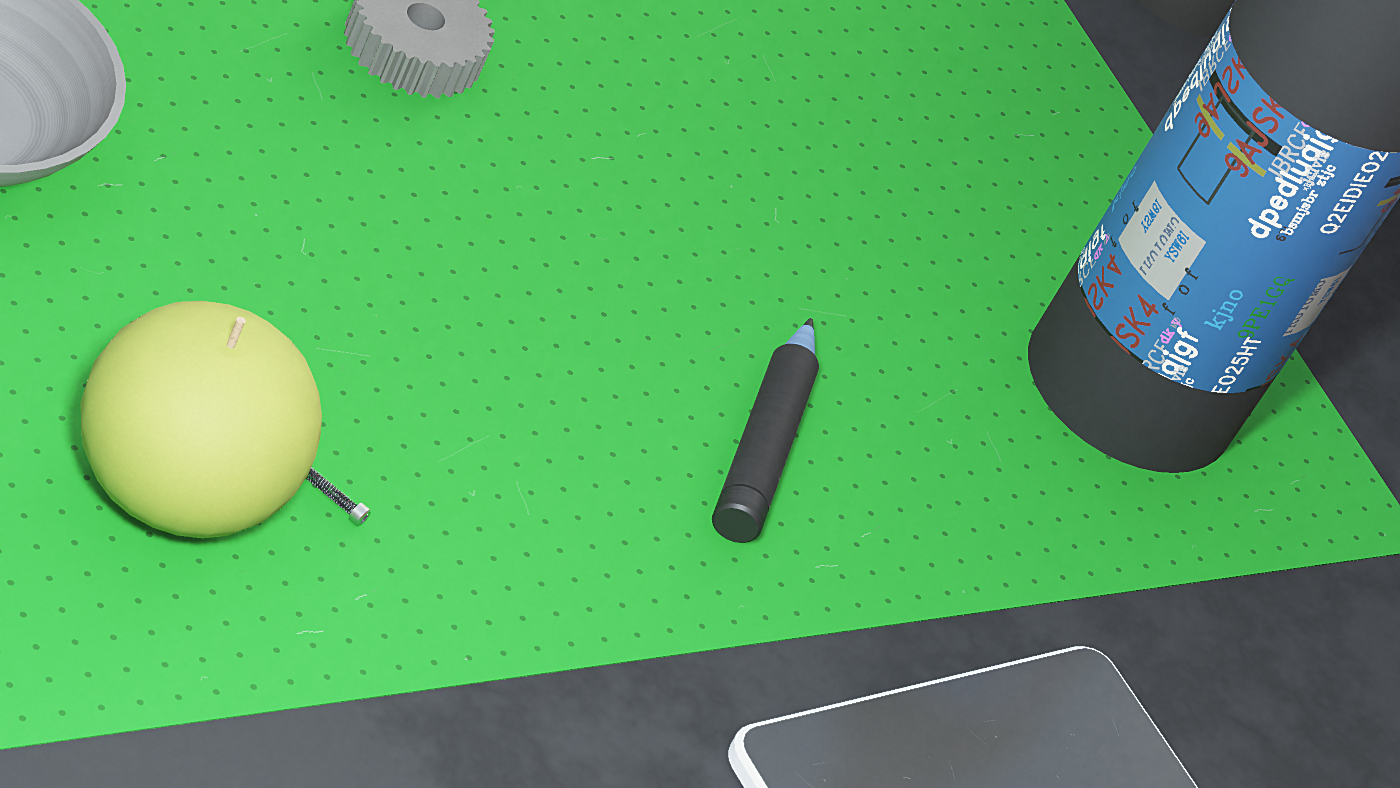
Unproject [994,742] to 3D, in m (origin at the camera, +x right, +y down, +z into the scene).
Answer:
(0.087, 0.103, 1.086)

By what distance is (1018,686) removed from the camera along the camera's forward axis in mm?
1105

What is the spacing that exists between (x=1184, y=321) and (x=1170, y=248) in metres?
0.025

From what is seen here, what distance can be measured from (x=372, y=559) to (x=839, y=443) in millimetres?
177

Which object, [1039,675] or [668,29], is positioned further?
[668,29]

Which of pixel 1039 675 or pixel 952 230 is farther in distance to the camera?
pixel 952 230

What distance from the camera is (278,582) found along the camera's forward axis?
1.037 metres

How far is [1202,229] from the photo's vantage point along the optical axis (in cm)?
114.3

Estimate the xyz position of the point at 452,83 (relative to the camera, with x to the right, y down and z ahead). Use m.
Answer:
(-0.081, -0.102, 1.204)

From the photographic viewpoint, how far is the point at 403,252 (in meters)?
1.149

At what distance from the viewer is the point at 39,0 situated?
1.133 meters

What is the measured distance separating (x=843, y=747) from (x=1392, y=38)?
264mm

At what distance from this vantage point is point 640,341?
1.161 metres

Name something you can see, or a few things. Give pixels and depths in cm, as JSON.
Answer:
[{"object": "gear", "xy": [421, 43], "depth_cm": 119.9}, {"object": "marker", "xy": [767, 438], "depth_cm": 112.8}]

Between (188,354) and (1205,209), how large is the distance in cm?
33.1

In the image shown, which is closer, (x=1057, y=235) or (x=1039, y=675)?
(x=1039, y=675)

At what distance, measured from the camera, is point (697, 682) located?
3.511 ft

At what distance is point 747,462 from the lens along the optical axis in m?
1.119
